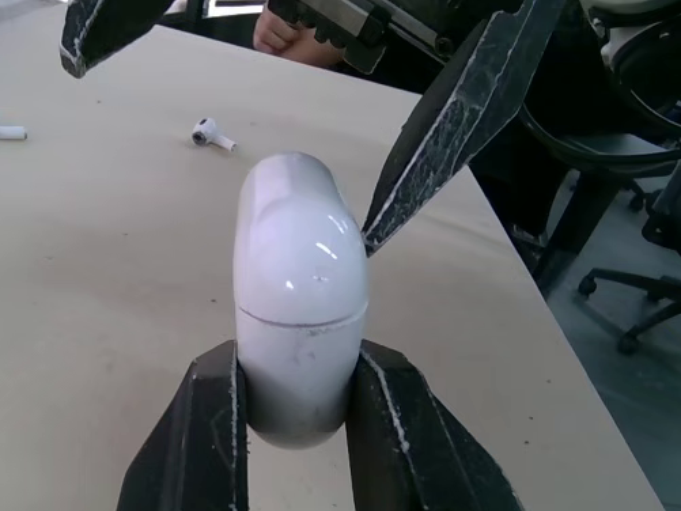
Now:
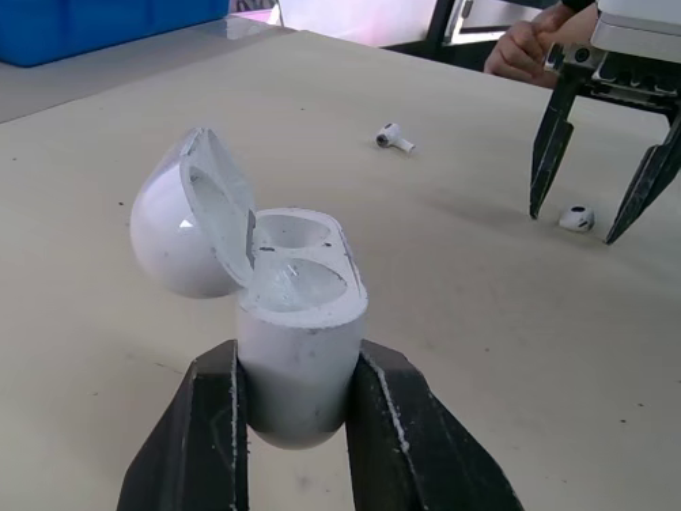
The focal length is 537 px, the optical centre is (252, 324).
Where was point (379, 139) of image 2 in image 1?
[196, 137]
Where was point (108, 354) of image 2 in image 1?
out of view
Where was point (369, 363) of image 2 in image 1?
on the gripper
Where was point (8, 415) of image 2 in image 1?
out of view
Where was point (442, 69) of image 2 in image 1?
[229, 51]
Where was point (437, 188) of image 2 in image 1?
hidden
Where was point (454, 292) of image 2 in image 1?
hidden
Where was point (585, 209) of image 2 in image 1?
hidden
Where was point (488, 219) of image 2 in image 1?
hidden
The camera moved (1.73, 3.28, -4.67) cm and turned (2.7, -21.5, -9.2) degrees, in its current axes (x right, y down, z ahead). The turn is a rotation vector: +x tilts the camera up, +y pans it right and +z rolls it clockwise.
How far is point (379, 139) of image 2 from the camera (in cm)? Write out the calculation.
In image 1: (196, 137)
Lens distortion: small
With the camera's turn undone = (196, 137) rotated by (-2.7, 21.5, 9.2) degrees = (430, 168)
Disparity in x = 430 - 379 = 51 px
Pixels from centre = 430 - 252 = 178 px
Depth = (focal length * move right - pixels from centre * move ahead) / disparity = (537 * 1.73 - 178 * (-4.67)) / 51 = (929.01 - (-831.26)) / 51 = 1760.27 / 51 = 34.5 cm
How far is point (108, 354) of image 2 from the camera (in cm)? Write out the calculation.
In image 1: out of view, so can't triangulate
Estimated depth ≈ 17.4 cm
